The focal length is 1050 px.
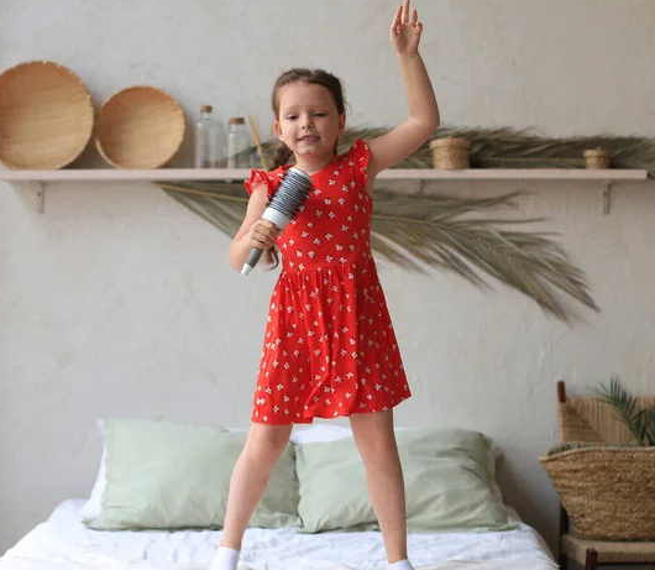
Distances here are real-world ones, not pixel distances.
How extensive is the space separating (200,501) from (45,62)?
1.53m

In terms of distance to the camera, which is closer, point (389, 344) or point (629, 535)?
point (389, 344)

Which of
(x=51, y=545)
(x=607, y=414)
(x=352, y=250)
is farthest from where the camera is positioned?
(x=607, y=414)

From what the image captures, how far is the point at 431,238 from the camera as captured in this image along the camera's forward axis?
354cm

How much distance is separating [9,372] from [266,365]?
151 cm

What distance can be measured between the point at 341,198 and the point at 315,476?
115 centimetres

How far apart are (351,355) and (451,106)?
4.72 feet

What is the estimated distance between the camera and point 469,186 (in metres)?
3.54

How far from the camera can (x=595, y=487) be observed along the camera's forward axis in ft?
10.3

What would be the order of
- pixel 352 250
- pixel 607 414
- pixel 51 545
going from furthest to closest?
pixel 607 414 → pixel 51 545 → pixel 352 250

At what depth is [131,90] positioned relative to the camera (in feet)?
11.4

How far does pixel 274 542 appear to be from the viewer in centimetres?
293

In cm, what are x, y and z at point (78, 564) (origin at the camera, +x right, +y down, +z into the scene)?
(-63, 71, 263)

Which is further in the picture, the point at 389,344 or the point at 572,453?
the point at 572,453

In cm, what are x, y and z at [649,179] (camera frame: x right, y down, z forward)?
(109, -35, 353)

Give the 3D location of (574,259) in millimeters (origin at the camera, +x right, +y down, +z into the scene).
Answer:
(834, -88, 3542)

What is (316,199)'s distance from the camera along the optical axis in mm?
2380

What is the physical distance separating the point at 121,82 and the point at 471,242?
4.28 ft

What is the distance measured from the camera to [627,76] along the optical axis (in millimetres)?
3543

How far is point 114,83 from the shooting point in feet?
11.7

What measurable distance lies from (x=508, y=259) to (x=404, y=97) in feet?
2.13

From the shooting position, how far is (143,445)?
329 cm

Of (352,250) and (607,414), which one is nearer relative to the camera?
(352,250)
